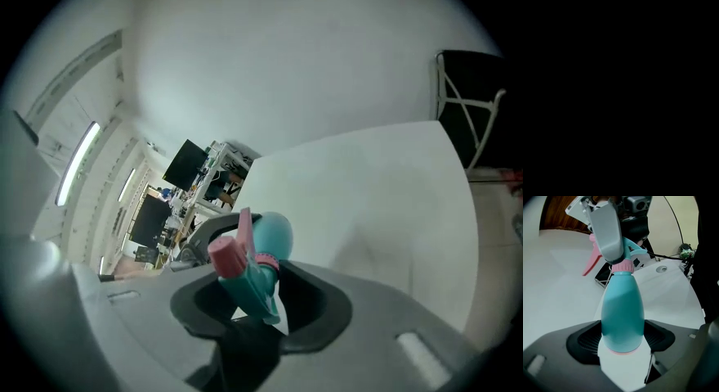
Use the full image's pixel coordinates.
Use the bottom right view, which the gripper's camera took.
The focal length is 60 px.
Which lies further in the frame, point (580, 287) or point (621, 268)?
point (580, 287)

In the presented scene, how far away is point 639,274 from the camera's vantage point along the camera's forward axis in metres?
0.366

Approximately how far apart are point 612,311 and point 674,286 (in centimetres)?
24.7

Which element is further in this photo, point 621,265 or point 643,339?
point 643,339

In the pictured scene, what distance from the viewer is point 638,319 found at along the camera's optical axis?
0.066 m

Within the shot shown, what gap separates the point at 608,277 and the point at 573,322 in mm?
993

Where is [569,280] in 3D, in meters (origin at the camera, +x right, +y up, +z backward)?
(-0.889, 0.222, -0.800)

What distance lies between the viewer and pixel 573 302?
31.93 inches

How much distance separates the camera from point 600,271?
1.316 m

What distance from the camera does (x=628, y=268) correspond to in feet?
0.213

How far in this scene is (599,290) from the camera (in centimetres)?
124.9

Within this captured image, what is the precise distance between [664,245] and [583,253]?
1914 mm

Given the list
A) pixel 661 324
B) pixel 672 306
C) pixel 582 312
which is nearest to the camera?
pixel 661 324

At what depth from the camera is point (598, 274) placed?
1235 millimetres

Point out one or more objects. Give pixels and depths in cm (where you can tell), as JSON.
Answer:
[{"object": "pink collar", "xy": [622, 266], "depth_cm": 6.4}, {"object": "pink trigger", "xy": [591, 259]}]

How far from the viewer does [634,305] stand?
2.54 inches

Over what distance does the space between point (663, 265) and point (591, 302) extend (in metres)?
1.184

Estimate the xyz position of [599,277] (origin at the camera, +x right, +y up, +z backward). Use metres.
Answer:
(-0.436, 0.332, -1.126)
